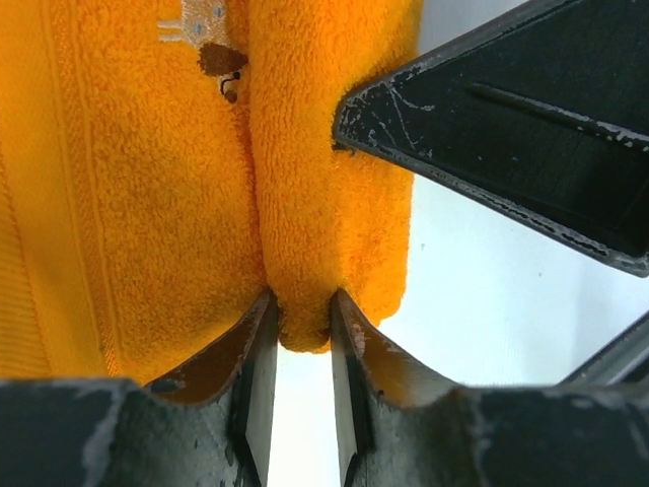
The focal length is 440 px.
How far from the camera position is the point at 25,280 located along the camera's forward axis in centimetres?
10.2

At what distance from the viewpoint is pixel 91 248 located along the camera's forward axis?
0.108m

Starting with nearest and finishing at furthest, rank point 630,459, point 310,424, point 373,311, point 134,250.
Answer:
point 630,459, point 134,250, point 373,311, point 310,424

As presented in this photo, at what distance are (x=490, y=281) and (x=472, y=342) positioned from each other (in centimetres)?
3.6

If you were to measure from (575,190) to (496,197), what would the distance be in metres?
0.017

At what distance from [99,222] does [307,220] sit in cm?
5.5

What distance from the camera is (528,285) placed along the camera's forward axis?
0.262 metres

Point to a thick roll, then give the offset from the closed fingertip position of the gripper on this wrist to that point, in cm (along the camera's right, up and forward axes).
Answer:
[329, 194], offset (0.9, 3.3, -2.0)

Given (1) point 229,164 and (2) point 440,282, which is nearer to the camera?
(1) point 229,164

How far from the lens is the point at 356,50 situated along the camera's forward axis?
0.122m

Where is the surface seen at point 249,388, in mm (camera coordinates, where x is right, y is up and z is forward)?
(-15, -29, 87)

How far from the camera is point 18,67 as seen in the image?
0.090m

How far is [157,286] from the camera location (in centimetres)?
12.0

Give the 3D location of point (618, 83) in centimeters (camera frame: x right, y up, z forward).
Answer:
(6.1, 3.3, 9.3)

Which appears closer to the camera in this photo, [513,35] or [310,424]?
[513,35]

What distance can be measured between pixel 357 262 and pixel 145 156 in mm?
71

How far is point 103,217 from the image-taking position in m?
0.108

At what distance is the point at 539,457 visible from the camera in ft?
0.102
